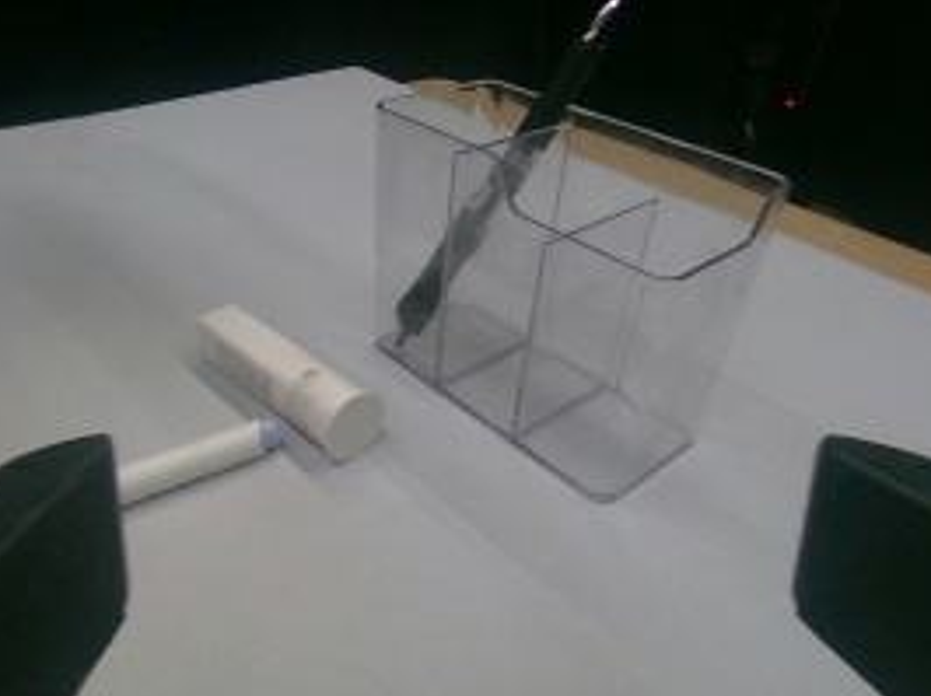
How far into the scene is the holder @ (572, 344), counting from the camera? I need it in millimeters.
237 mm
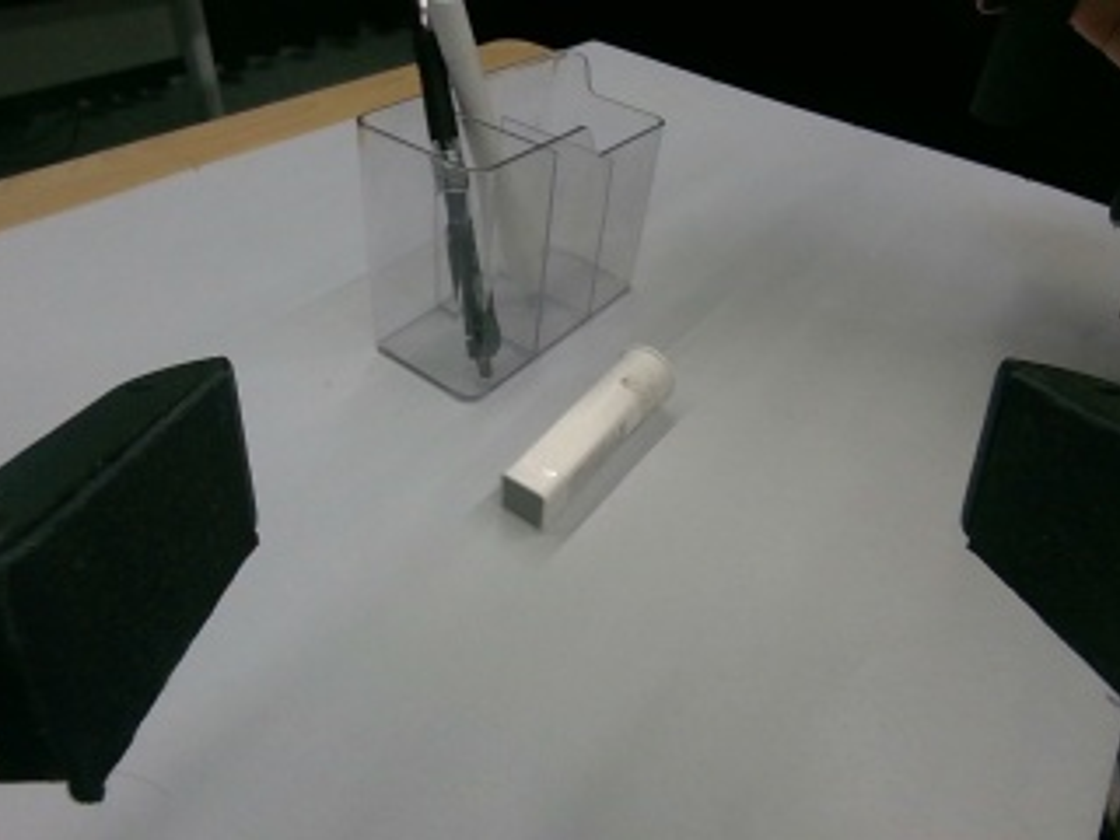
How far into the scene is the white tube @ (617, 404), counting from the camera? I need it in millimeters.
287 mm
